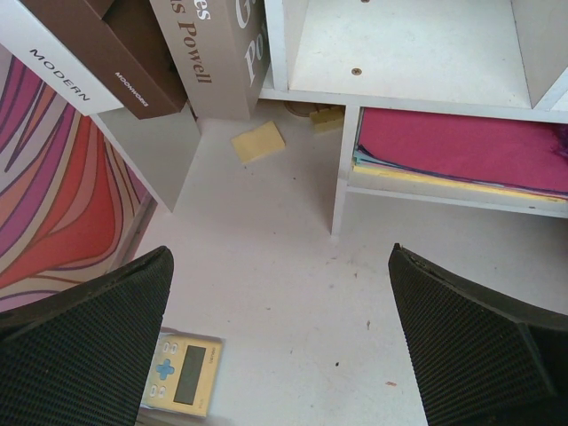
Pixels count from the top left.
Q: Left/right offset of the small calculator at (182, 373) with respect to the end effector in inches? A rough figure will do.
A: left: 4 inches
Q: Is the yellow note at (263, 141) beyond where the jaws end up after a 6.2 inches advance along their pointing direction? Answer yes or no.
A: yes
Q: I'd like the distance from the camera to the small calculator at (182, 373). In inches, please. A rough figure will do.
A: 15 inches
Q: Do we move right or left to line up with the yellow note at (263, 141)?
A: left
